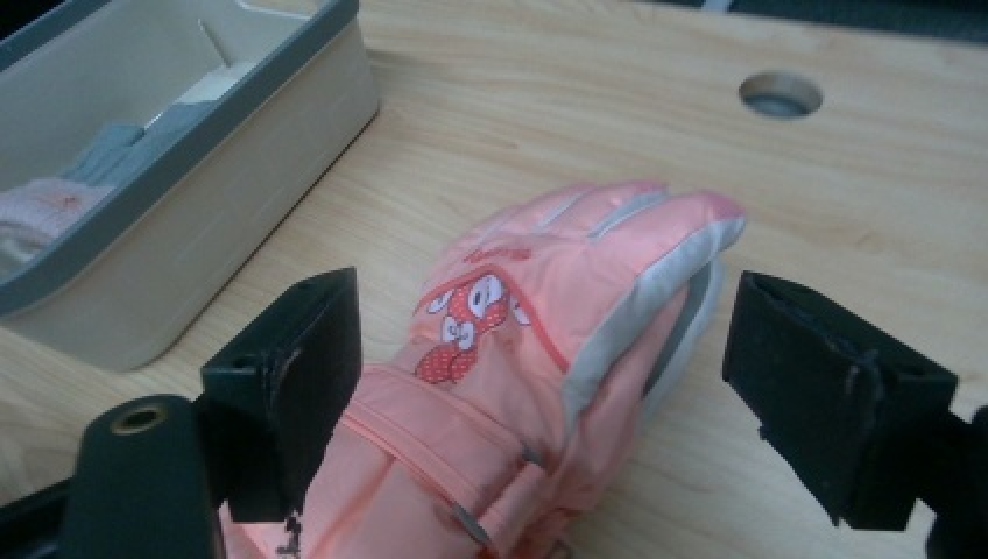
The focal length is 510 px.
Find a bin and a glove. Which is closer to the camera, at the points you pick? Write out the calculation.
Bin: pixel (199, 234), depth ≈ 26.1 cm
Glove: pixel (525, 350), depth ≈ 15.2 cm
Comparison: 15.2 < 26.1
Closer to the camera: glove
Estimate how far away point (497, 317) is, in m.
0.16
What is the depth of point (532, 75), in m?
0.37
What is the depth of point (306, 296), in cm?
8.8
